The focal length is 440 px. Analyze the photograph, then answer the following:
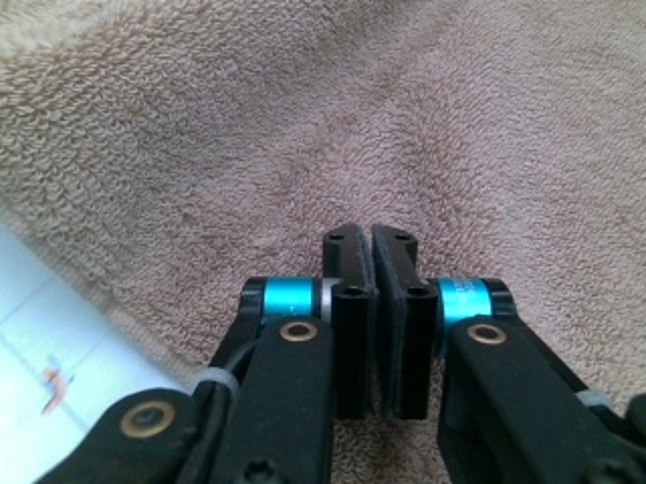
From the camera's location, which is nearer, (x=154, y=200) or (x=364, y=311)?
(x=364, y=311)

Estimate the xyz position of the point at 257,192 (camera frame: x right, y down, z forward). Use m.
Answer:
(-0.017, -0.013, 0.114)

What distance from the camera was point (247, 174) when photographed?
0.114m

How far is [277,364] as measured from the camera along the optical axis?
2.53 inches

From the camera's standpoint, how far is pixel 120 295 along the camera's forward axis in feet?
0.301

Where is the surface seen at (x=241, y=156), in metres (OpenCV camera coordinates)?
(-0.021, -0.022, 0.113)

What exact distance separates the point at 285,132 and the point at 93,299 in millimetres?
65

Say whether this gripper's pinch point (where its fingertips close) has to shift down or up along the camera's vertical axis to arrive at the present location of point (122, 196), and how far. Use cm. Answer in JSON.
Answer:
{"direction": "up", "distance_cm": 1.7}

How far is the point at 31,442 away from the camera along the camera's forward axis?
0.098 m

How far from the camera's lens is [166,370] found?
0.290 feet

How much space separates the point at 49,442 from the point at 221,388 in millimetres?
61

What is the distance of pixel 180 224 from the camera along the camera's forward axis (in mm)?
101

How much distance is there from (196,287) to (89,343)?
1.38 inches

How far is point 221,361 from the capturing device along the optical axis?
7.1 centimetres

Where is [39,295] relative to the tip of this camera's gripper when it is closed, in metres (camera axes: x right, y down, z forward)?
(-0.084, 0.006, 0.000)

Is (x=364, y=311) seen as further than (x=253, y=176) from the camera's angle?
No

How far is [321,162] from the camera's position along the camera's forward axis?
0.126 metres

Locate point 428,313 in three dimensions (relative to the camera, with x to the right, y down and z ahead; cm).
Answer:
(1.9, 1.3, 7.7)

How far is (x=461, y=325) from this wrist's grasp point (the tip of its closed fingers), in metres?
0.043

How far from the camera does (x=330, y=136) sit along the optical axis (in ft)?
0.428

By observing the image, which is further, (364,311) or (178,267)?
(178,267)

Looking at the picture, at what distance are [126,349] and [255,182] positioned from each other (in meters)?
0.050

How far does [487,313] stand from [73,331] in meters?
0.098

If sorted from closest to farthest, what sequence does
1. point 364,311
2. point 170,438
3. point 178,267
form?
point 170,438 < point 364,311 < point 178,267

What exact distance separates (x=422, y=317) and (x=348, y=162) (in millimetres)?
64

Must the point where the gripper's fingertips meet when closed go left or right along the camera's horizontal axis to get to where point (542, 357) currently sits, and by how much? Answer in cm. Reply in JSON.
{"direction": "right", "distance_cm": 2.3}

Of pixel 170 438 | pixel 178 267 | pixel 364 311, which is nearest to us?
pixel 170 438
